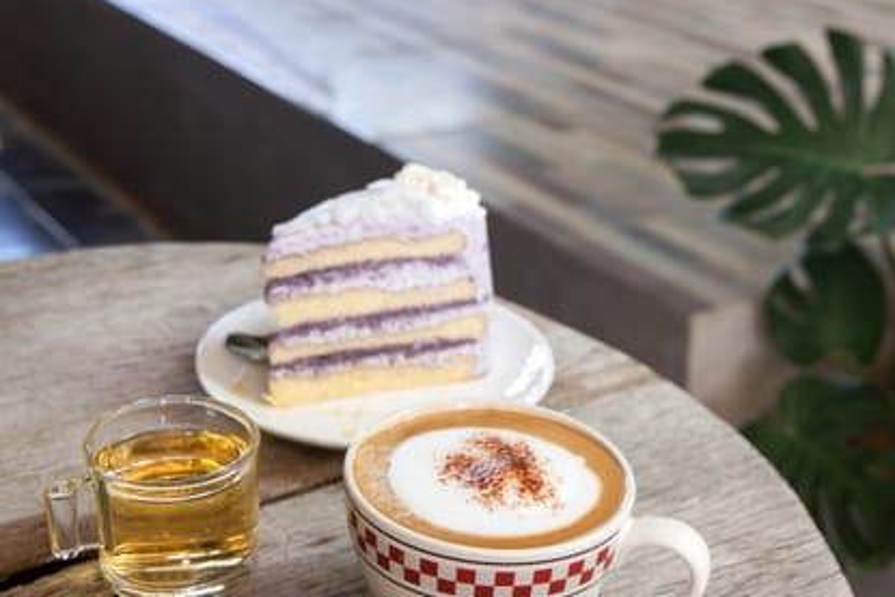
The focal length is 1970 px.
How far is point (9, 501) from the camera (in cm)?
77.6
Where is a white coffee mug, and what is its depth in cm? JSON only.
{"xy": [510, 580], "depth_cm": 67.2}
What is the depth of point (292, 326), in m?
0.841
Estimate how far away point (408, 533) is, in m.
0.671
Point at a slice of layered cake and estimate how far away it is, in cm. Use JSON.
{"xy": [378, 289], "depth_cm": 85.1}
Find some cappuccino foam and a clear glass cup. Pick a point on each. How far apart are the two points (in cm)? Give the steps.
Cappuccino foam: at (490, 477), depth ≈ 69.7 cm
Clear glass cup: at (162, 501), depth ≈ 70.7 cm
Offset across the image ≈ 11.9 cm
Depth offset = 70.7 − 69.7 = 1.0 cm
Straight-line distance = √(offset across the image² + depth offset²) = √(11.9² + 1.0²) = 11.9 cm
